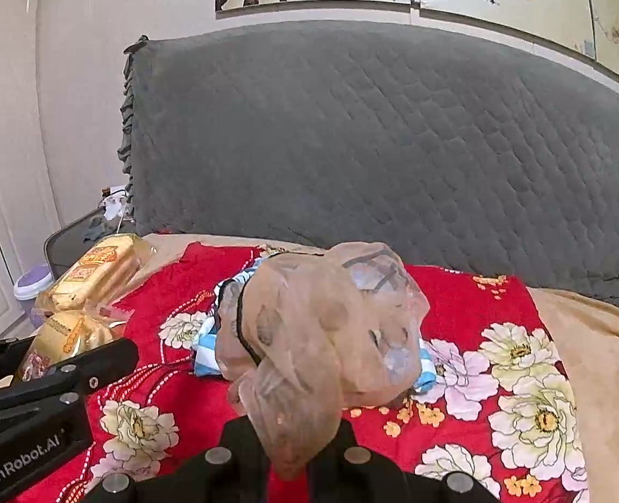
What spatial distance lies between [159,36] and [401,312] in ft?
4.250

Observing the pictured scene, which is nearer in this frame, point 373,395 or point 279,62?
point 373,395

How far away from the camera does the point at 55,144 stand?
1.241 m

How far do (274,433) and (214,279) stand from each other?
2.016ft

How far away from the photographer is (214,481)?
2.40 inches

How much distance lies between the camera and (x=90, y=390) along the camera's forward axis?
0.352 feet

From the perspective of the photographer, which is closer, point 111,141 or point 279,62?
point 279,62

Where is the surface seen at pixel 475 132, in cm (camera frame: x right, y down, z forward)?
(38.9, -29.3, 68.5)

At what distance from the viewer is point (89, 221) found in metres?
1.120

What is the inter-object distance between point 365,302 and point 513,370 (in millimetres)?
479

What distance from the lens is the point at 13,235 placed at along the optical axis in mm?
1116

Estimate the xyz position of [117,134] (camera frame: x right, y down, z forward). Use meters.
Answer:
(-0.806, -0.541, 1.203)

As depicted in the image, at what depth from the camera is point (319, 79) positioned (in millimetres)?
736

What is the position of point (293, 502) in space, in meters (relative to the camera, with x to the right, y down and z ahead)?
(-0.014, 0.259, 0.275)

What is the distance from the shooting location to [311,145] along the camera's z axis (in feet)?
2.582

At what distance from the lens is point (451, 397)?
391mm

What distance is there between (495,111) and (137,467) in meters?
0.959

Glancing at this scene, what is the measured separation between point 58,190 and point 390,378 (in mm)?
1850

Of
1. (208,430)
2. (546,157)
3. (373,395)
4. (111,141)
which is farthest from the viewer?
(111,141)

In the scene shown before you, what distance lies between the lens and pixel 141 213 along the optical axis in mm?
947

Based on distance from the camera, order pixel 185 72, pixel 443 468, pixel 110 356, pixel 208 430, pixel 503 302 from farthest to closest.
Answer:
pixel 185 72
pixel 503 302
pixel 208 430
pixel 443 468
pixel 110 356

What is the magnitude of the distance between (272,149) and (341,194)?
8.01 inches

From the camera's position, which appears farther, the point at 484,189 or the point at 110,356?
the point at 484,189
